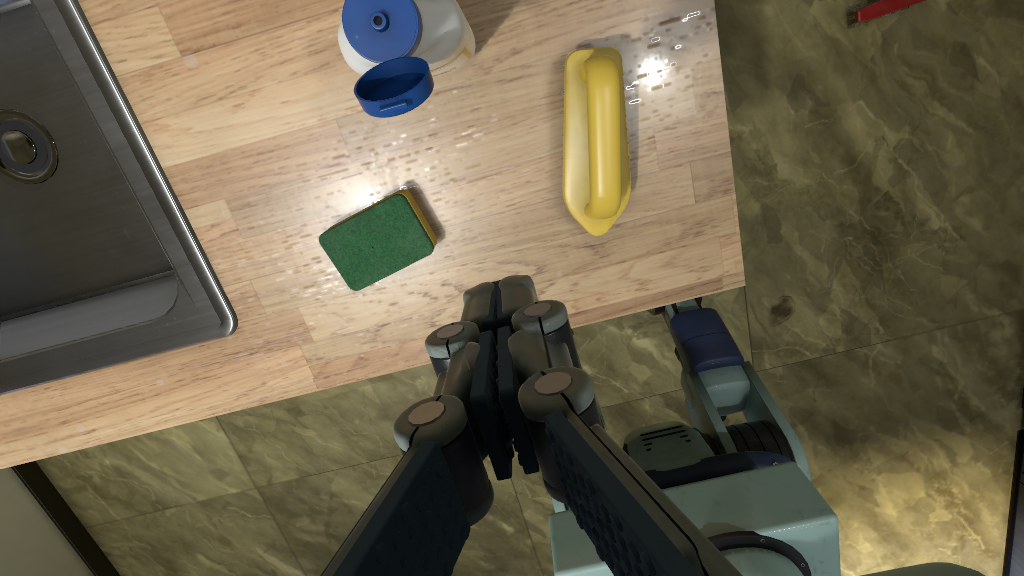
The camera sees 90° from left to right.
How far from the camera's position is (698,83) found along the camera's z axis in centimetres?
47.3

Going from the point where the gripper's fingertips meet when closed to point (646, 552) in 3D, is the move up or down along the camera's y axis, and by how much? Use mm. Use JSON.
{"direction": "down", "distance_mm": 20}

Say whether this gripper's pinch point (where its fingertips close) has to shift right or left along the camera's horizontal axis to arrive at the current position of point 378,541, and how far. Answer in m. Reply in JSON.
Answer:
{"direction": "left", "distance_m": 0.019}

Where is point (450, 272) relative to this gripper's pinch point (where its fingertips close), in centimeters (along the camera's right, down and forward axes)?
(-6.2, -3.1, 36.6)

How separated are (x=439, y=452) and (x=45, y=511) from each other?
2.332 meters

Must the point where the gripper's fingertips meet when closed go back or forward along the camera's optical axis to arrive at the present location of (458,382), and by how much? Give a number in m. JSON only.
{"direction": "back", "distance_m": 0.046}

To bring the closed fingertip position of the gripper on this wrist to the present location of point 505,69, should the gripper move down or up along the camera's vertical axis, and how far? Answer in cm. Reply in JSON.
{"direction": "up", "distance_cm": 21.2}

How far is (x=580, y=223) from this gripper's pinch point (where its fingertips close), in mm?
330

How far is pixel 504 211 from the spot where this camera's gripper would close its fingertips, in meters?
0.355

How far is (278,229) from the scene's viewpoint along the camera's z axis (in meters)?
0.516

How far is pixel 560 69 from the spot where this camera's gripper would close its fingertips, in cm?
36.9

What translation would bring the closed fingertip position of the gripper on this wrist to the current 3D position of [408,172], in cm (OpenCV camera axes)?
(-9.8, -12.6, 32.8)

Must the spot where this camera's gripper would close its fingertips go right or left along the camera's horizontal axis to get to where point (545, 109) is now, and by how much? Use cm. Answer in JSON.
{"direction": "right", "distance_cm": 3.3}

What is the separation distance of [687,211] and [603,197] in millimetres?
135

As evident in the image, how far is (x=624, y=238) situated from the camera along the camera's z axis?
525mm

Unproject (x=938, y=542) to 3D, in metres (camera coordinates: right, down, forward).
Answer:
(1.577, 0.941, 1.906)

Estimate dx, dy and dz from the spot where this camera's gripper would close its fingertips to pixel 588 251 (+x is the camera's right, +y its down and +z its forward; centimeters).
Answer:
(8.1, -5.2, 36.0)

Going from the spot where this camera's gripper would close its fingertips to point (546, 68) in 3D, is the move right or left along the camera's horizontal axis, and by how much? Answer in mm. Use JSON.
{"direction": "right", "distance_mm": 33}

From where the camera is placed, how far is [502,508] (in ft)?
5.958

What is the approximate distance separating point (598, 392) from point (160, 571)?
1.740 metres
